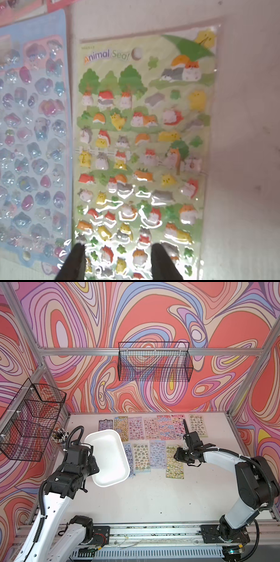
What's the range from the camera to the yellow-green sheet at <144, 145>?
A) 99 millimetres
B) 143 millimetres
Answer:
B
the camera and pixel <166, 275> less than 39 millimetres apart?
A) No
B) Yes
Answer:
A
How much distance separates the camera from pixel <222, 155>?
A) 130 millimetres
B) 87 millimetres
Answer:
A
